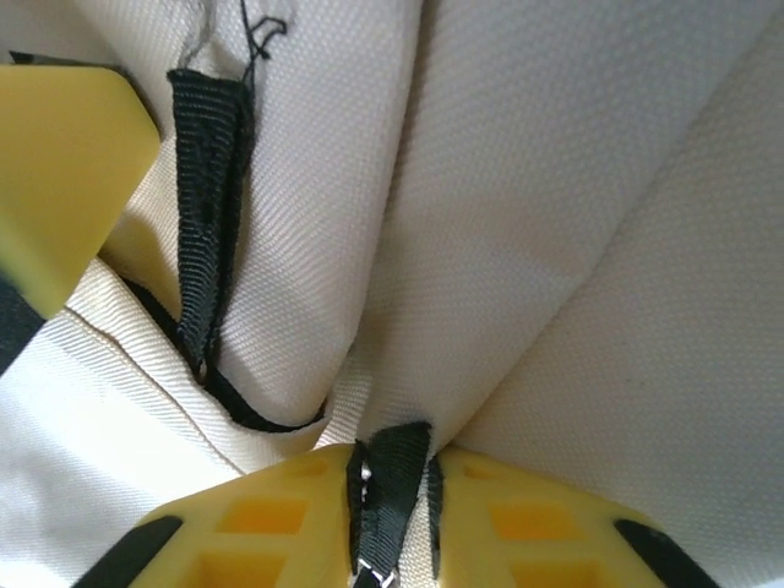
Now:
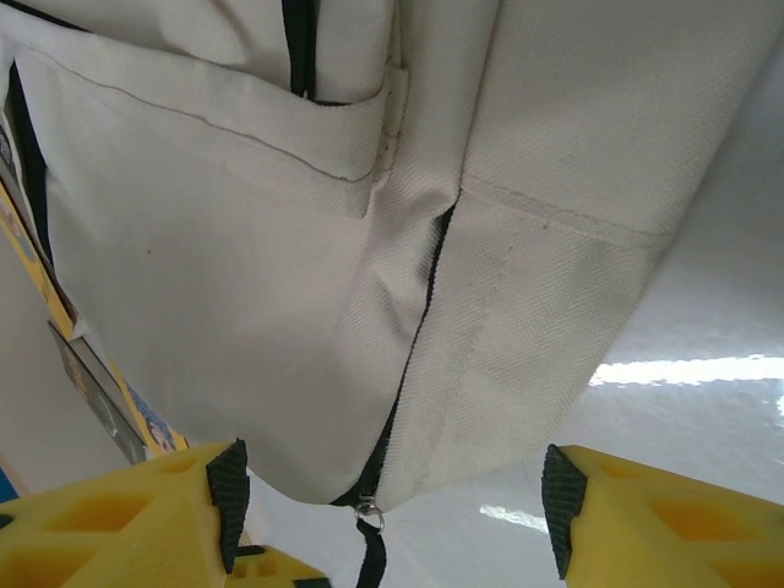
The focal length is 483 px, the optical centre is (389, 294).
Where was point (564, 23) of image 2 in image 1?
[719, 302]
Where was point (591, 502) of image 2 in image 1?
on the gripper
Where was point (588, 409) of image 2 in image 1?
out of view
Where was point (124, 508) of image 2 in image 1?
on the gripper
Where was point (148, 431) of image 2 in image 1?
out of view
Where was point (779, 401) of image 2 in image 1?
out of view
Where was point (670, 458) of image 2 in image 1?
out of view
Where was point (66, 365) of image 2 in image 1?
out of view
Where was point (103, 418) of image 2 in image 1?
out of view
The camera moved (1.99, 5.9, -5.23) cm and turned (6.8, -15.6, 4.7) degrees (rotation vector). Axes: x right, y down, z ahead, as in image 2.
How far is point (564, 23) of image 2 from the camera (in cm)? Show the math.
Match in image 1: (719, 302)
Lens distortion: small
Without the rotation = (719, 302) rotated by (-6.8, 15.6, -4.7) degrees = (969, 329)
Parallax in x = 969 - 564 = 405 px
Pixels from centre = 969 - 389 = 580 px
Depth = (focal length × move right - pixels from centre × move ahead) / parallax = (483 × 1.99 - 580 × (-5.23)) / 405 = (961.17 - (-3033.4)) / 405 = 3994.57 / 405 = 9.9 cm
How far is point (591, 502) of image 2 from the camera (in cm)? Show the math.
Match in image 1: it moves with the camera, so can't triangulate
Depth ≈ 7.4 cm
